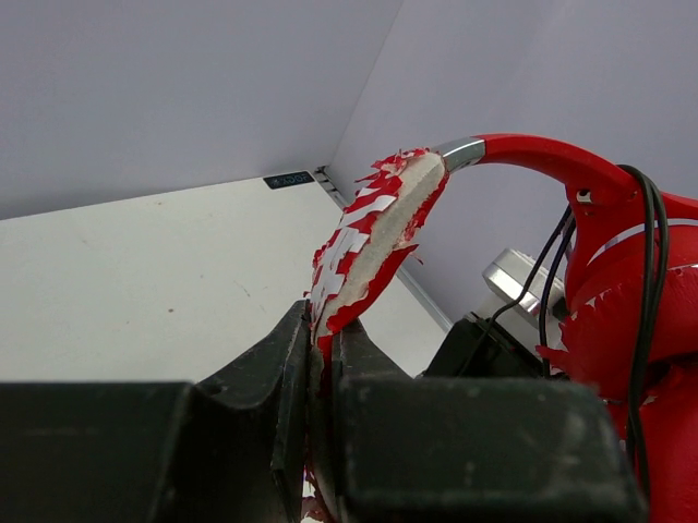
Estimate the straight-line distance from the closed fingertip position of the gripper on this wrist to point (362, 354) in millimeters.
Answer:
56

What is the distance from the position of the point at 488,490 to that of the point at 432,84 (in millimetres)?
766

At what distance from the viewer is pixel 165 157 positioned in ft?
2.170

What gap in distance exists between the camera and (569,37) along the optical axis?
55.2cm

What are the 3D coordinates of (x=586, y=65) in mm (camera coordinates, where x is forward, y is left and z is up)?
(548, -318, 259)

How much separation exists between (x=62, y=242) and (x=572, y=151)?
2.099ft

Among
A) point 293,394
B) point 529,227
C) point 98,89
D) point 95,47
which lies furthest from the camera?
point 529,227

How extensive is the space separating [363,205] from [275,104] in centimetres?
65.7

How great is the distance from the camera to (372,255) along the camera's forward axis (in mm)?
113

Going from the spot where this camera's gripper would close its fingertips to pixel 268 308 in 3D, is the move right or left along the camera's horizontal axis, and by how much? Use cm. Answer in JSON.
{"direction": "left", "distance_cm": 10.2}

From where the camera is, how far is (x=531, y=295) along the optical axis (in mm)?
244

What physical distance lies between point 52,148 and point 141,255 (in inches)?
6.85

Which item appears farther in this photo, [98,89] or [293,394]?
[98,89]

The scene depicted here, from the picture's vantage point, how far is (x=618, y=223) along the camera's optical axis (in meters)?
0.151

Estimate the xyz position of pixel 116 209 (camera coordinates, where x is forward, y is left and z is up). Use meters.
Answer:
(0.650, 0.343, 0.085)

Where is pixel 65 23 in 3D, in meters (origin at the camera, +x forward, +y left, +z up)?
(0.449, 0.291, 0.257)

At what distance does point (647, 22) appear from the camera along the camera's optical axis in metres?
0.493

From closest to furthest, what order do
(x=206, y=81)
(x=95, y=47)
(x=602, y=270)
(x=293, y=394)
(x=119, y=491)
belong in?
1. (x=119, y=491)
2. (x=293, y=394)
3. (x=602, y=270)
4. (x=95, y=47)
5. (x=206, y=81)

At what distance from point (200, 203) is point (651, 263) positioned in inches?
26.99

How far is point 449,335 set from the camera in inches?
11.61

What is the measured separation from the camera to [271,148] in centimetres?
79.0

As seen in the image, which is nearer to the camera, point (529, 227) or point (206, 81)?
point (206, 81)

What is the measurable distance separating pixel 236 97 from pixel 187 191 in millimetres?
182

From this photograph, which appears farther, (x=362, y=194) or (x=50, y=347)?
(x=50, y=347)

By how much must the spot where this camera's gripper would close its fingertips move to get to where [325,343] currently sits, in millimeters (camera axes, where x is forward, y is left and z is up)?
(-38, -1, -4)

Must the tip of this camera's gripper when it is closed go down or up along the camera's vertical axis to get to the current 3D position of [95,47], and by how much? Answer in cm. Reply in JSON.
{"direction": "up", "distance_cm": 26.6}

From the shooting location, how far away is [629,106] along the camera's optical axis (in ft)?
1.728
